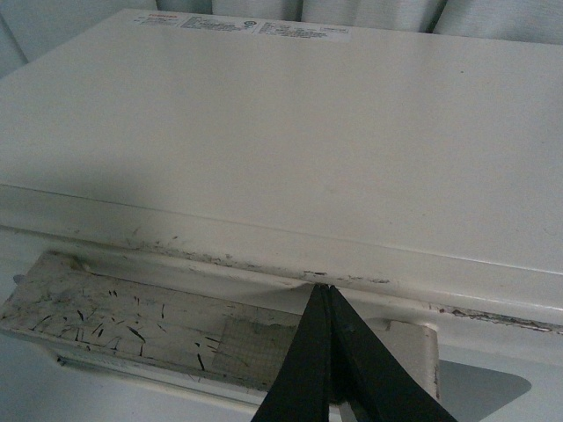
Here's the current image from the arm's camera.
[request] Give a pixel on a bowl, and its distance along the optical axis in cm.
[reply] Not in the image
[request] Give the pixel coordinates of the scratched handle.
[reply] column 123, row 322
